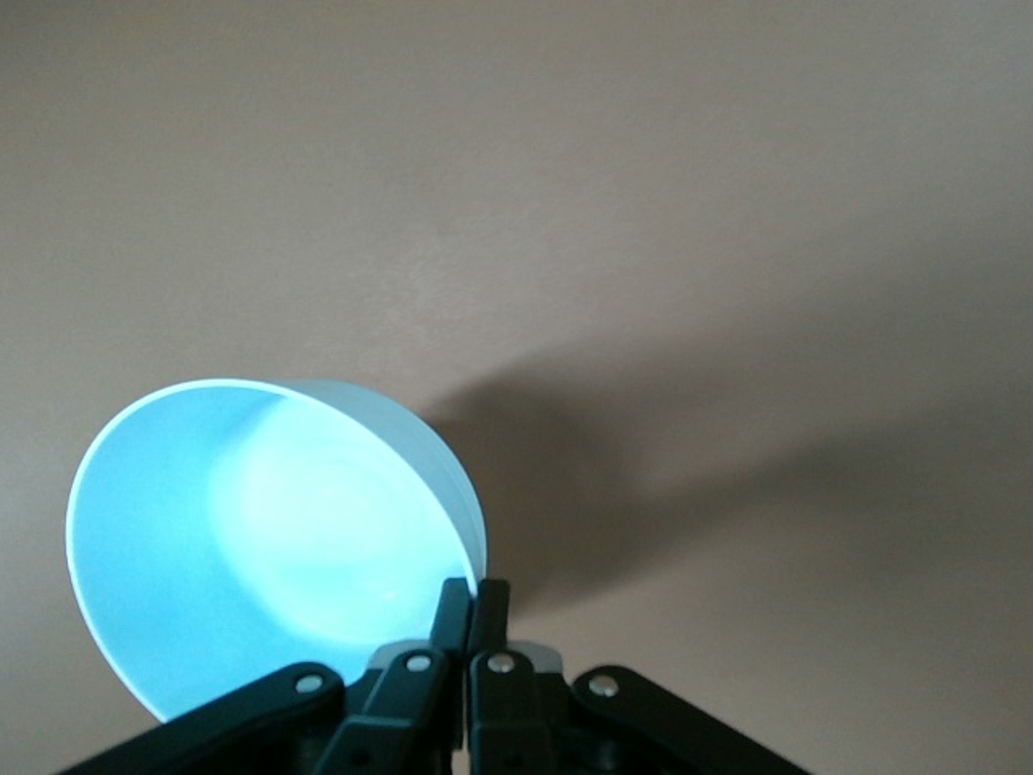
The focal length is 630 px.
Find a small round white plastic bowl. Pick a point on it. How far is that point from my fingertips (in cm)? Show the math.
Where the fingertips would meet: pixel (479, 617), depth ≈ 16.4 cm
Small round white plastic bowl: pixel (263, 525), depth ≈ 20.9 cm
Ahead = object depth − fingertip depth = 20.9 − 16.4 = 4.5 cm
Right of the fingertips ≈ -7.5 cm
Down from the fingertips ≈ -1.4 cm
Total distance = √(ahead² + right² + down²) = √(4.5² + (-7.5)² + (-1.4)²) = 8.9 cm
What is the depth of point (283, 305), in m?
0.312
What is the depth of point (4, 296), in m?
0.337
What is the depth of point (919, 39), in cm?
25.7
